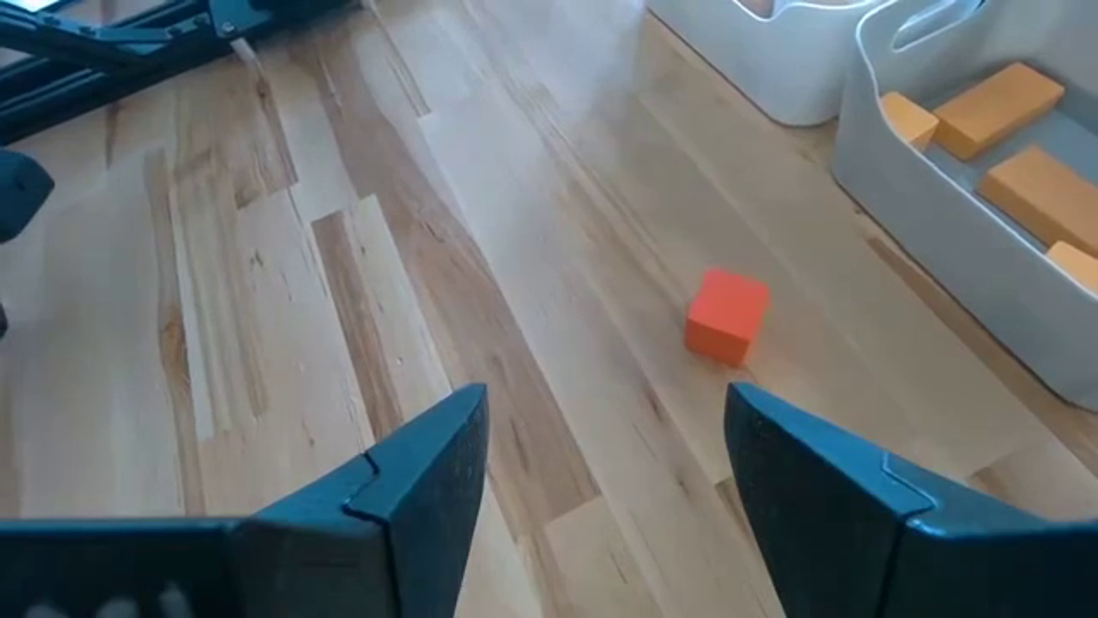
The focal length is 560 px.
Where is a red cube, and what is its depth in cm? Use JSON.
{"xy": [726, 316], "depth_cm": 24.5}
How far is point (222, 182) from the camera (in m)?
0.381
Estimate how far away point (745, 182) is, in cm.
31.4
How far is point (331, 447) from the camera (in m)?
0.273
